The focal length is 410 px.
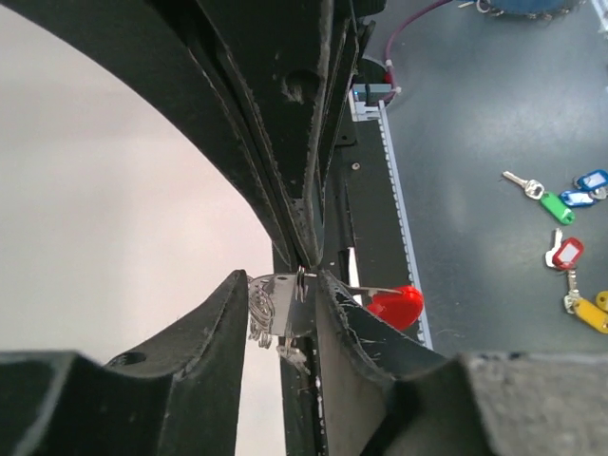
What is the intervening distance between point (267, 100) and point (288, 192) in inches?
1.26

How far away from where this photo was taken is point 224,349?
0.088 metres

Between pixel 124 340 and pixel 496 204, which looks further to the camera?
pixel 496 204

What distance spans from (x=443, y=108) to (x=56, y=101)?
512mm

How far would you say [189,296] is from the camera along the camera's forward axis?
17.32 inches

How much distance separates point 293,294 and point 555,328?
427 millimetres

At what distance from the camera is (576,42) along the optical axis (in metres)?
0.633

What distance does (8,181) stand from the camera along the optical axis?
0.465m

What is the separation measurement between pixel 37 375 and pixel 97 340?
17.32 inches

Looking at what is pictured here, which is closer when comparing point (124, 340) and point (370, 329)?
point (370, 329)

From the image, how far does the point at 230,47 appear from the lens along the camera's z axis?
7.3cm

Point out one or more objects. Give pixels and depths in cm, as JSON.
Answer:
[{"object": "flat metal key", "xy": [291, 304], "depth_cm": 15.5}]

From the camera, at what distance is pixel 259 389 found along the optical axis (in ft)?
1.360

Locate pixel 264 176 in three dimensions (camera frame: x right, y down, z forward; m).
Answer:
(-0.011, -0.014, 0.108)

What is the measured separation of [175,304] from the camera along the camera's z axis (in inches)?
17.14

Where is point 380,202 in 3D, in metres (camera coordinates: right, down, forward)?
(0.091, -0.030, 0.499)

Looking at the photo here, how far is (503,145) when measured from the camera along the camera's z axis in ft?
1.798

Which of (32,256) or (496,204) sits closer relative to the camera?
(32,256)
